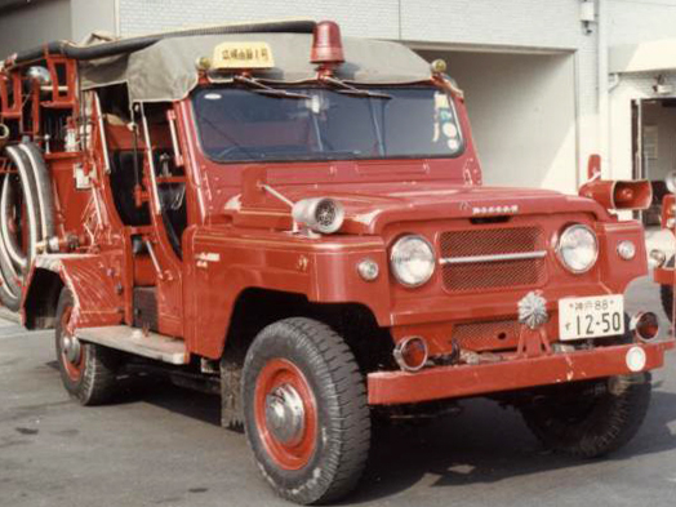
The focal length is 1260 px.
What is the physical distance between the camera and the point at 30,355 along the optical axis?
34.5 feet

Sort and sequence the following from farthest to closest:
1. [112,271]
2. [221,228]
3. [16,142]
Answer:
[16,142] > [112,271] > [221,228]

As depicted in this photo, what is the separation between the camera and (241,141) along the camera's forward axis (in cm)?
703

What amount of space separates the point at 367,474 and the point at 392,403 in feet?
3.22

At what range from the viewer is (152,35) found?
7608 millimetres

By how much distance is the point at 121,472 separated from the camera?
6.41m

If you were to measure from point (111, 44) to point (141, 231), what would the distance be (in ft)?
3.83

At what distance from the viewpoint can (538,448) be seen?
6.77 metres

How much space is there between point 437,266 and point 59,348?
3631 mm

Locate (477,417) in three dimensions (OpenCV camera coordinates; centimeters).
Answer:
(85, 99, 761)

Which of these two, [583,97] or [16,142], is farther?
[583,97]

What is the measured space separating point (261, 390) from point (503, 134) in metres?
17.7

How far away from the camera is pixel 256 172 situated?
21.6 ft

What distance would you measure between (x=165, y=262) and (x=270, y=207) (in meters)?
1.22

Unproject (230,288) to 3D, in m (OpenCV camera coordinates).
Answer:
(-0.53, 0.17, 6.21)

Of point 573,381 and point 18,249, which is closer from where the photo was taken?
point 573,381

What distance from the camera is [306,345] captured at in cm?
558

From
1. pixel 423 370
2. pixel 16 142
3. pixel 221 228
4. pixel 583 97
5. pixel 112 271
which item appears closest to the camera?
pixel 423 370

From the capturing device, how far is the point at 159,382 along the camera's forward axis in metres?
8.81

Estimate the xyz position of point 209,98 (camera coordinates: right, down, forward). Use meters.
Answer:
(-0.72, -0.87, 7.02)

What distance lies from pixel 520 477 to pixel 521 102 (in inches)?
672

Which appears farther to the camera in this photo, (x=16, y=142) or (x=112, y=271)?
(x=16, y=142)

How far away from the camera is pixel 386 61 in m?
7.59
